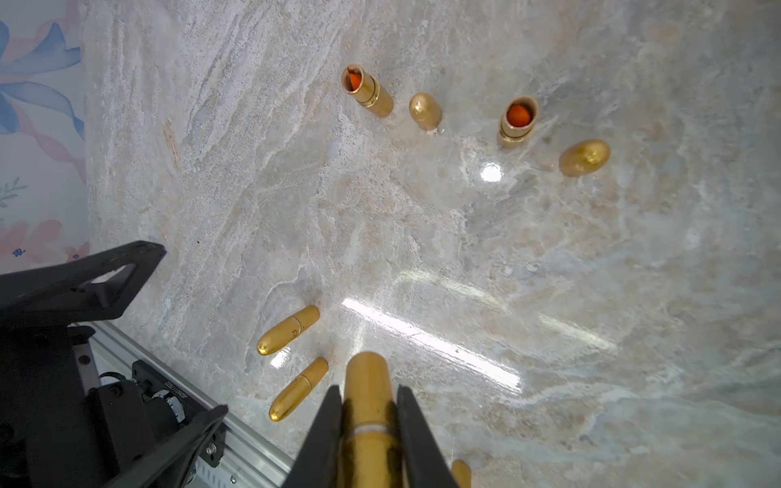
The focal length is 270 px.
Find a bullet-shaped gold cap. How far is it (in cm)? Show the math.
Position in the image: (289, 329)
Edges: (257, 351), (317, 309)
Size in the image = √((317 − 257)² + (351 − 309)²) = 73 px
Real size ≈ 6.9 cm
Depth = focal length × real size / size in the image = 270 × 6.9 / 73 = 25.5 cm
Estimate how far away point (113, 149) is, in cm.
38.4
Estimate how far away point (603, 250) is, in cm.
18.5
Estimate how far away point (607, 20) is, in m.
0.167
